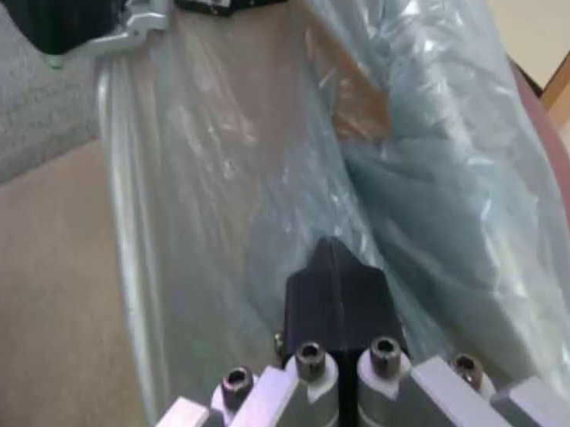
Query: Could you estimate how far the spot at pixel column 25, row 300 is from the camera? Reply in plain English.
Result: 17.6 inches.
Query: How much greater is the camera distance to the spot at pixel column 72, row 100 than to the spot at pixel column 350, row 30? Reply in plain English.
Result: by 16.8 inches
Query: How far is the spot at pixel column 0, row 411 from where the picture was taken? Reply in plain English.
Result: It's about 15.4 inches away.
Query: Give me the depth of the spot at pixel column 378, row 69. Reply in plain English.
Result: About 5.7 inches from the camera.
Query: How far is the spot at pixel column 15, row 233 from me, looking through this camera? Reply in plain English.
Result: The spot at pixel column 15, row 233 sits about 18.7 inches away.
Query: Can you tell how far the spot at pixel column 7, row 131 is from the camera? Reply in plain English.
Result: Roughly 21.1 inches.
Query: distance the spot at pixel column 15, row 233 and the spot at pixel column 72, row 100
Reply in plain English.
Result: That's roughly 7.0 inches.
